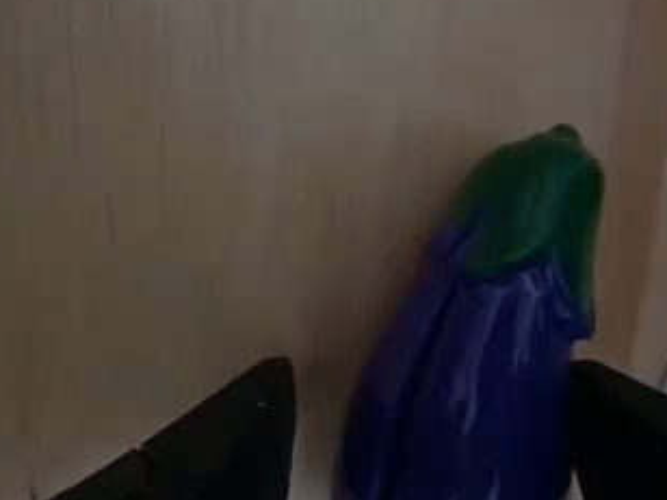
The camera sees the surface at [165, 35] at a depth of 96 millimeters.
From the surface at [648, 5] to the surface at [234, 16] it is 73 millimeters.
From where the picture was taken, the surface at [345, 120] is about 106 millimeters away.
The straight-line distance between the surface at [312, 362] and the surface at [105, 156] is 44 millimeters.
The distance from the camera to the surface at [312, 362] comes out to 113 millimeters.
The direct distance between the surface at [345, 120] and the surface at [360, 174] works out to 9 millimeters.
The picture puts the surface at [234, 16] at a depth of 98 millimeters.
